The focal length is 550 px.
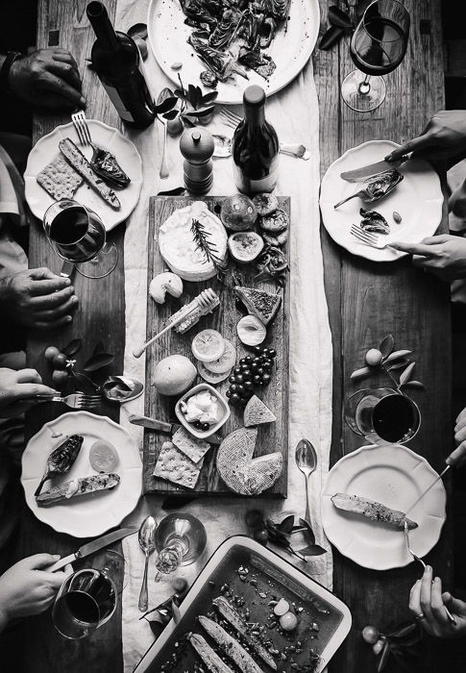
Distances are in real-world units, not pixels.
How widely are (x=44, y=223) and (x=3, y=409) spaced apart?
0.46 metres

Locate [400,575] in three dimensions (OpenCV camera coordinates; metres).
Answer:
(0.40, 0.57, 1.31)

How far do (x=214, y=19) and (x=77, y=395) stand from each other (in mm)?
1021

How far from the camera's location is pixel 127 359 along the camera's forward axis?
1396 mm

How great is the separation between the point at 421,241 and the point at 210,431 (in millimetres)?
696

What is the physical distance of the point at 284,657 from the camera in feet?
4.15

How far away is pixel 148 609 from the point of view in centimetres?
132

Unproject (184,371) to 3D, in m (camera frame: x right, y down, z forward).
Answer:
(-0.12, 0.08, 1.32)

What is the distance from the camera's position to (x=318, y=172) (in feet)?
4.64

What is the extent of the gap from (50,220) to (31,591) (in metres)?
0.87

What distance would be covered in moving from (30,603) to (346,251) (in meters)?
1.14

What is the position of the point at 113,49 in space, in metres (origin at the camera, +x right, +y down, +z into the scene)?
(-0.27, -0.64, 1.23)

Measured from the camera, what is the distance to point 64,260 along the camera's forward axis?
1.41 meters

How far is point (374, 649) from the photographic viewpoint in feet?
4.20

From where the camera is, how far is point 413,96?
4.66 feet

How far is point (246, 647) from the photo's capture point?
1282 millimetres

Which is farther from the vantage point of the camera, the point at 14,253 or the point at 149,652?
the point at 14,253

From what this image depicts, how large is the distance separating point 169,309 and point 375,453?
2.03ft

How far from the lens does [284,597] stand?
1.29m
